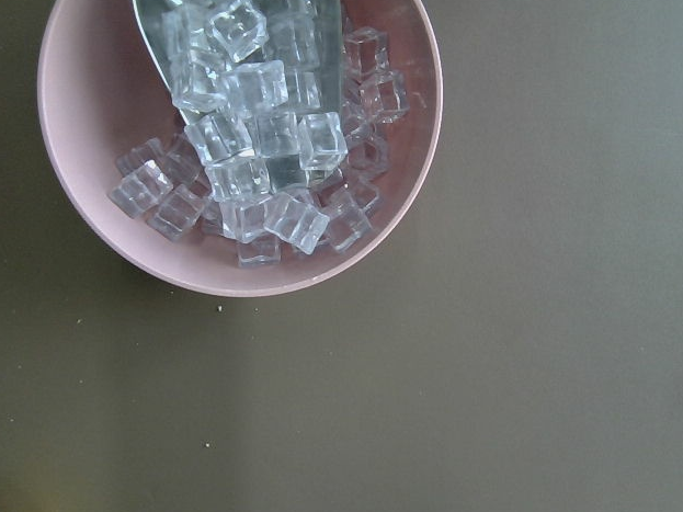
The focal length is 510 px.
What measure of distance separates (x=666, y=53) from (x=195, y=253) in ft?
1.116

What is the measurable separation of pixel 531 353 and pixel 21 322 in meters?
0.359

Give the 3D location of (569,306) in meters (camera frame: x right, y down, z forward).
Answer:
(0.161, 0.036, 0.359)

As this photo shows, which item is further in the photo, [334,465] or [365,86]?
[334,465]

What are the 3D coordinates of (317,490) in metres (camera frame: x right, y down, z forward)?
(-0.017, 0.170, 0.368)

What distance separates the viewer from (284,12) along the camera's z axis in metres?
0.255

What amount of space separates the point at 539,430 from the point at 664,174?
20.1 cm

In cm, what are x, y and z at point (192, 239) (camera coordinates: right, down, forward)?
(-9.0, -1.0, 30.4)

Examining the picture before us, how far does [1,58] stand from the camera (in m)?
0.338

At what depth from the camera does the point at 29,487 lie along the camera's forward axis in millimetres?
363

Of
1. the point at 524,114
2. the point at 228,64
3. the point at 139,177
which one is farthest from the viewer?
the point at 524,114

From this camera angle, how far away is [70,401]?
0.358 m

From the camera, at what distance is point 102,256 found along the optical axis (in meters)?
0.350

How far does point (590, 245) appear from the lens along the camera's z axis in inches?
13.99

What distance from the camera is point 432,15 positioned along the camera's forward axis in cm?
34.0

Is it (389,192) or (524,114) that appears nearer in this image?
(389,192)

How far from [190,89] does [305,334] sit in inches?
7.13

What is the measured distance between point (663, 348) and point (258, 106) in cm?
32.6

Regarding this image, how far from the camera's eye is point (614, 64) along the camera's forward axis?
1.131 ft

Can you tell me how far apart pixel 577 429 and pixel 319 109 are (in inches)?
11.44

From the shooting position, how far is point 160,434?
0.361m

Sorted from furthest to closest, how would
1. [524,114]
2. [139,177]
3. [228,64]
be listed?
[524,114] → [139,177] → [228,64]

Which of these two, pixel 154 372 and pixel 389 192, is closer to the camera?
pixel 389 192
